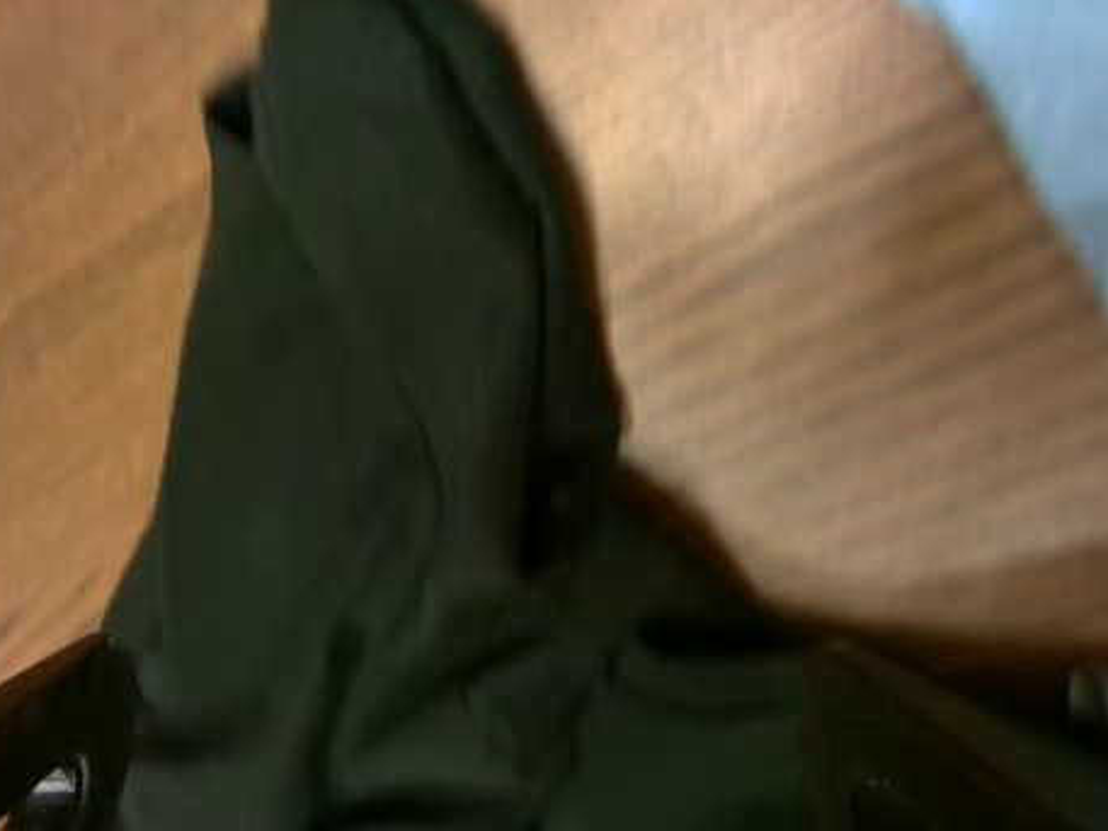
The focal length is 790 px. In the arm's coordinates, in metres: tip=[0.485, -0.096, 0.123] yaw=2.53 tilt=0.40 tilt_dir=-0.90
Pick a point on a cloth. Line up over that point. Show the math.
Cloth: at (1099, 42)
Going straight down, the gripper lands at: (648, 383)
Error right in the picture ≈ 0.079 m
Error up in the picture ≈ 0.079 m
Picture right, in the arm's axes = (cos(yaw), sin(yaw)) = (cos(2.53), sin(2.53)) = (-0.819, 0.574)
Picture up, in the arm's axes = (-sin(yaw), cos(yaw)) = (-0.574, -0.819)
Move = error right · picture right + error up · picture up = 0.079 · (-0.819, 0.574) + 0.079 · (-0.574, -0.819) = (-0.110, -0.019) m
Goal = tip + move = (0.485, -0.096) + (-0.110, -0.019) = (0.375, -0.115) m
Distance to move = √((-0.110)² + (-0.019)²) = 0.112 m
Already lined up (within 0.02 m)? 0.112 ≥ 0.02, so no
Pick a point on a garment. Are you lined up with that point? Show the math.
Garment: at (449, 648)
Going straight down, the gripper lands at: (648, 383)
Error right in the picture ≈ -0.054 m
Error up in the picture ≈ -0.092 m
Picture right, in the arm's axes = (cos(yaw), sin(yaw)) = (cos(2.53), sin(2.53)) = (-0.819, 0.574)
Picture up, in the arm's axes = (-sin(yaw), cos(yaw)) = (-0.574, -0.819)
Move = error right · picture right + error up · picture up = -0.054 · (-0.819, 0.574) + (-0.092) · (-0.574, -0.819) = (0.097, 0.044) m
Goal = tip + move = (0.485, -0.096) + (0.097, 0.044) = (0.582, -0.052) m
Distance to move = √(0.097² + 0.044²) = 0.107 m
Lined up (within 0.02 m)? 0.107 ≥ 0.02, so no
